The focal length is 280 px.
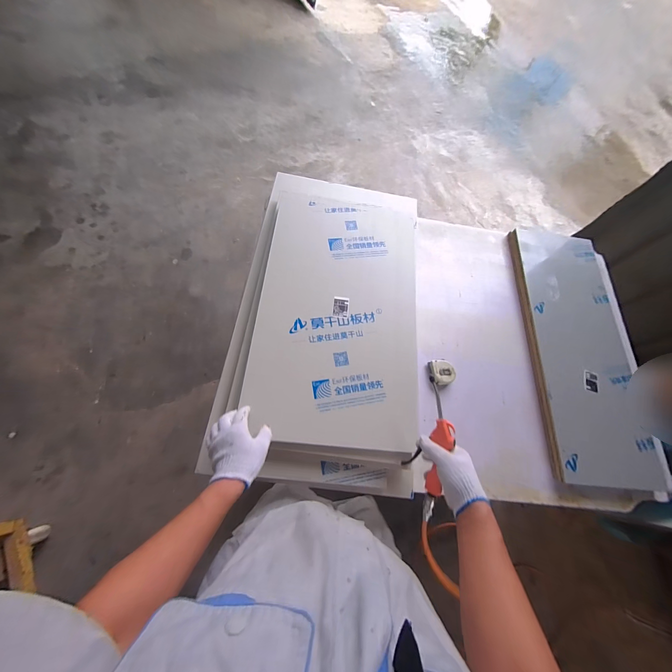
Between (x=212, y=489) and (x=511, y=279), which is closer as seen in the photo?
(x=212, y=489)

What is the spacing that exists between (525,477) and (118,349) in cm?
177.3

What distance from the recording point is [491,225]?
74.20 inches

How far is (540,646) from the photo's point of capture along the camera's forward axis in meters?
0.337

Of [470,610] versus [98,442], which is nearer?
[470,610]

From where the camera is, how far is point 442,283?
2.927 ft

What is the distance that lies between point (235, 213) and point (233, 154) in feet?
1.819

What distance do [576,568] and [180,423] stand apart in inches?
71.68

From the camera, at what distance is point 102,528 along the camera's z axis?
1155 mm

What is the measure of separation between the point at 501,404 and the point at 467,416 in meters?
0.098

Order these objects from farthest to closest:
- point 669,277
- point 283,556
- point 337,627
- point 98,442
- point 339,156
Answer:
point 339,156 → point 98,442 → point 669,277 → point 283,556 → point 337,627

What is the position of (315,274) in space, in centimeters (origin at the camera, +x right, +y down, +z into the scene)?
(-5.5, -16.3, 74.9)

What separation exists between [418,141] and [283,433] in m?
2.354

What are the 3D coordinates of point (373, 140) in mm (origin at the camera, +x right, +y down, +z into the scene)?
(275, -1444, 2093)

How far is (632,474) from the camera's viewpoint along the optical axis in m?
0.707

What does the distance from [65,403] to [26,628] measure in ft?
4.890

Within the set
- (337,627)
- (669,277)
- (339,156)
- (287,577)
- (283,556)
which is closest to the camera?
(337,627)

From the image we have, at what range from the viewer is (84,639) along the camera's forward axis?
252mm

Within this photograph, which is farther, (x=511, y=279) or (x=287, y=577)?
(x=511, y=279)

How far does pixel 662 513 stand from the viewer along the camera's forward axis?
0.783m

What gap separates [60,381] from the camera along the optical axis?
1368 millimetres

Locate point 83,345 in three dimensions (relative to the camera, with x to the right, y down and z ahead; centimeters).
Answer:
(-128.7, 5.0, 144.8)

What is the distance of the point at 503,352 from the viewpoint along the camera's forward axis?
815mm
